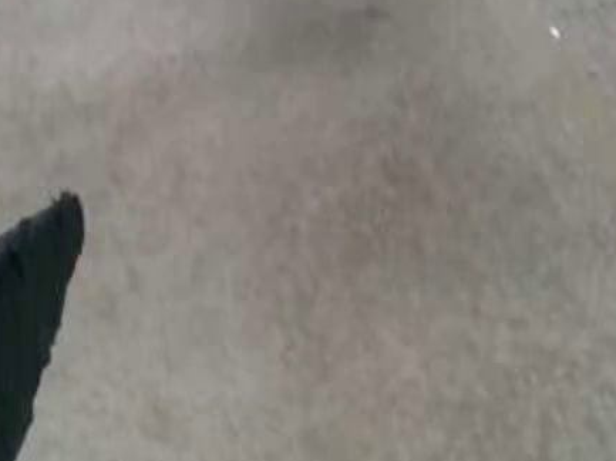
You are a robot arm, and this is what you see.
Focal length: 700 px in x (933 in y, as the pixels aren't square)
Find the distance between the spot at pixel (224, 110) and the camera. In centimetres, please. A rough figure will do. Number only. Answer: 52
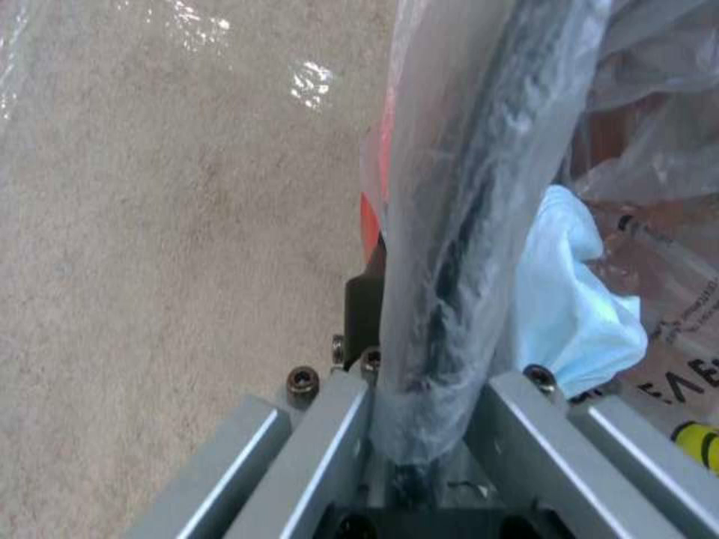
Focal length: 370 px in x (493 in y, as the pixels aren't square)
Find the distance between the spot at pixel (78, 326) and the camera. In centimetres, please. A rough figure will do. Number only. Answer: 39
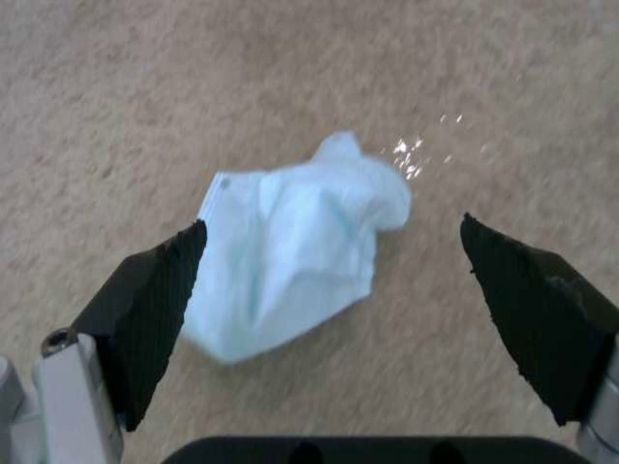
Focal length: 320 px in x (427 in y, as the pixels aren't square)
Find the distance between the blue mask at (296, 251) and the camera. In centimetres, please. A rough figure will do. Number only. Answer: 14
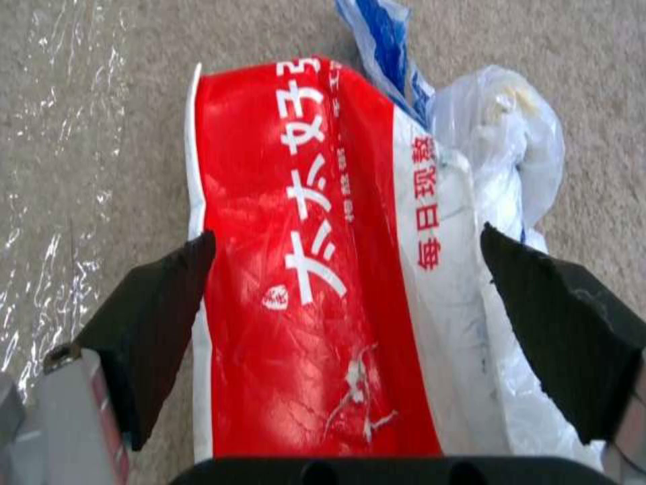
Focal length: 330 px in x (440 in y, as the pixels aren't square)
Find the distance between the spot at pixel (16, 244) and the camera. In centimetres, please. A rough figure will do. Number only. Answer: 13
